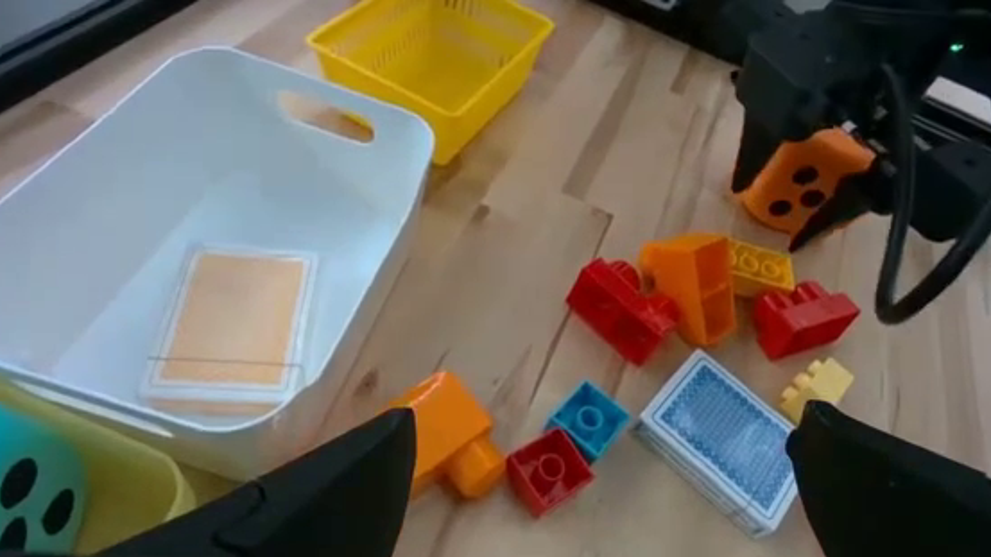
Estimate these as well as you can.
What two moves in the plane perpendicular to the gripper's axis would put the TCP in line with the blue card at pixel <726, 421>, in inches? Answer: 3.5 in to the right, then 4.2 in down
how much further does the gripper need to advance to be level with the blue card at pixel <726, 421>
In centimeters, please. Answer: 19.4 cm
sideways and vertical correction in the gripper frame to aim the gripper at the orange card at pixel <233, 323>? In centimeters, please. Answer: 16.7 cm to the left, then 3.9 cm down
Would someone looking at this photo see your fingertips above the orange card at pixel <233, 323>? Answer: no
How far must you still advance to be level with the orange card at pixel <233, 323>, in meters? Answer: 0.170 m
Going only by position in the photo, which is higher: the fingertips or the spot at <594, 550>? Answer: the fingertips
